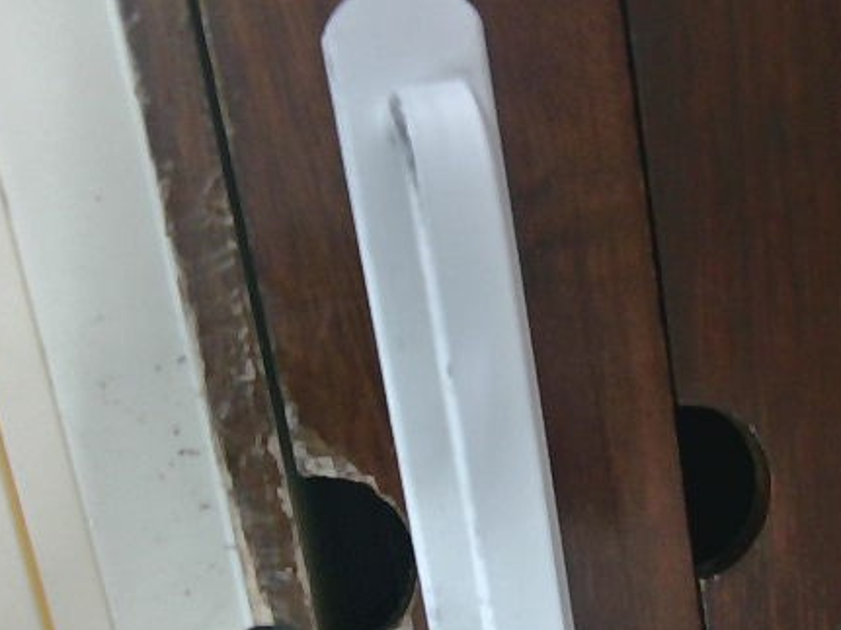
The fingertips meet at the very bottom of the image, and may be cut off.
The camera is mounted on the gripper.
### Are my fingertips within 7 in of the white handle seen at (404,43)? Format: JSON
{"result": true}

